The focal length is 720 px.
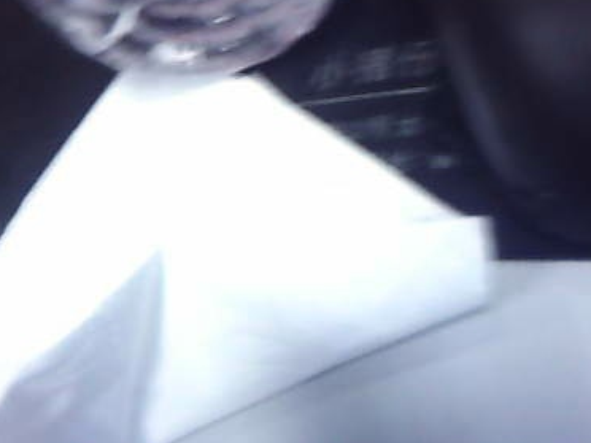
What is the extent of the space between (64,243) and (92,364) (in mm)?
35

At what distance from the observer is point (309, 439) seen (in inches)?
4.68

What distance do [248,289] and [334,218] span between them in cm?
2.0

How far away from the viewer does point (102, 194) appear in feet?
0.532

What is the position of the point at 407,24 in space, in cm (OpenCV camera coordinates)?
(2.2, -3.9, 14.3)

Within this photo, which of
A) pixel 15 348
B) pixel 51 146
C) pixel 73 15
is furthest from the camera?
pixel 51 146

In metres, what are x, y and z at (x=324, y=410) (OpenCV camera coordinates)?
(0.005, 0.031, 0.119)

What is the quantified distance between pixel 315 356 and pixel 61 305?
0.202 feet

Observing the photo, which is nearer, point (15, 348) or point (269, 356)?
point (269, 356)

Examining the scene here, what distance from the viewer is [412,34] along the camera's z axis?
142 millimetres

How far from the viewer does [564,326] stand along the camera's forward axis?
106 mm

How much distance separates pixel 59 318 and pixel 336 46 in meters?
0.081

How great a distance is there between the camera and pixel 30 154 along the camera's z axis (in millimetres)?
182

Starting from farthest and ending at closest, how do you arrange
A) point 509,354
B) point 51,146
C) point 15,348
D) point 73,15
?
point 51,146
point 15,348
point 73,15
point 509,354

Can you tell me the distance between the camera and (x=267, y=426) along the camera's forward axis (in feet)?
0.405

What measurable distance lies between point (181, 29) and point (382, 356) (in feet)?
0.235

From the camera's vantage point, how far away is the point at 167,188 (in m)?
0.152

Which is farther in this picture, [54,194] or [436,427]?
[54,194]

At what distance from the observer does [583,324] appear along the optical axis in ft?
0.344

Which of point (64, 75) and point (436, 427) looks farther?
point (64, 75)

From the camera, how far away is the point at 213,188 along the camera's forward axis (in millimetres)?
145

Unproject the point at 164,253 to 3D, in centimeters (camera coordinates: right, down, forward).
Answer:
(-2.6, 0.6, 14.4)

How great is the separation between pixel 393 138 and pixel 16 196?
0.098 m
